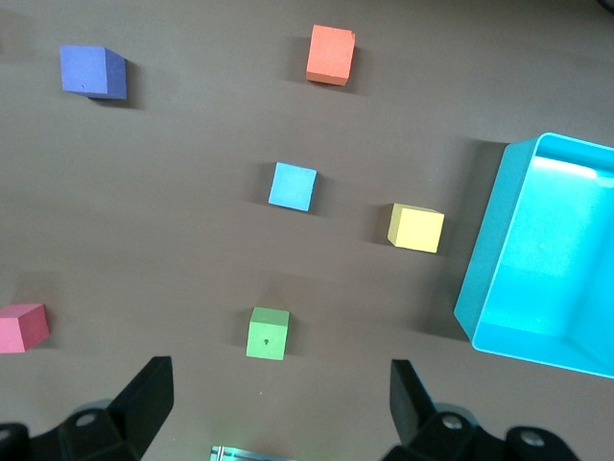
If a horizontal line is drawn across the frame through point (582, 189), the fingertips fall below it.
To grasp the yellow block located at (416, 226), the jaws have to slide right.
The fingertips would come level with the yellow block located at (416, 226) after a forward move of 39.2 cm.
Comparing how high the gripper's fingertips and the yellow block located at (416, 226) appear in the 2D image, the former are lower.
